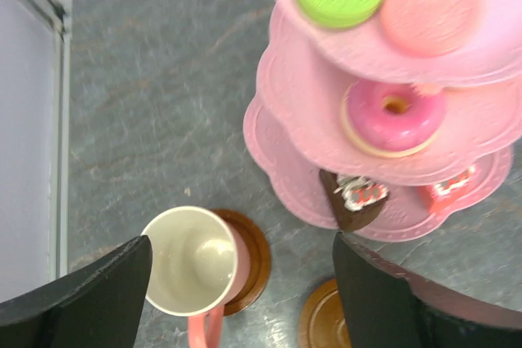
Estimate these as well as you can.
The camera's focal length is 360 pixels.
Query: To put a marker next to the pink donut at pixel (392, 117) on the side nearest the pink mug, should it go on the left or right of the pink donut in the photo?
Result: Left.
Query: After a 180-degree roll of the camera about its lens axis, is the pink donut pictured to the right or left of the pink mug?
Result: Left.
Query: Would the pink mug have a smaller row number than the pink donut in an image array where row 0 is the top?
Result: No.
Query: If I tell someone to run a cable straight from the camera to one object, which needs more cable, the pink donut or the pink mug?
Result: The pink mug.
